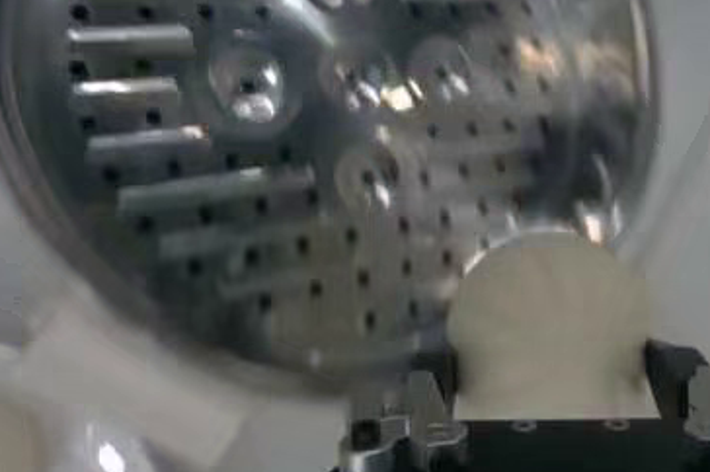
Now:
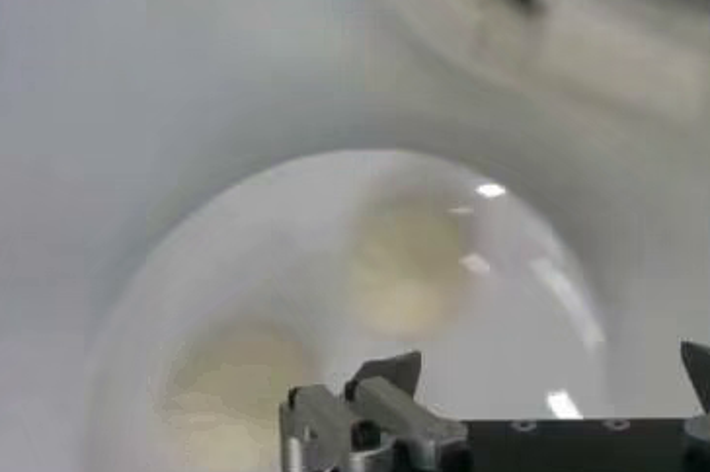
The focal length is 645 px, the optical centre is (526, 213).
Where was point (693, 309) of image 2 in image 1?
out of view
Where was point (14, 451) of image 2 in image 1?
out of view
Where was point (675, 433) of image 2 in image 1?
on the gripper
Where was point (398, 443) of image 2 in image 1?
on the gripper
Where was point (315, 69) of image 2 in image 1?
out of view
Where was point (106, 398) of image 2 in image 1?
out of view
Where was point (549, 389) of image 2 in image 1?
out of view
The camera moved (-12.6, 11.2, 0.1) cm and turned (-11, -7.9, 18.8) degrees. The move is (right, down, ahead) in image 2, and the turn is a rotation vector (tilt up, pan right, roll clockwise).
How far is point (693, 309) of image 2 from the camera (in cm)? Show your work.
Same point in image 1: out of view, so can't triangulate
Estimated depth ≈ 51.7 cm
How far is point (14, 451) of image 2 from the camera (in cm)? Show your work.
Same point in image 1: out of view, so can't triangulate
Estimated depth ≈ 33.8 cm
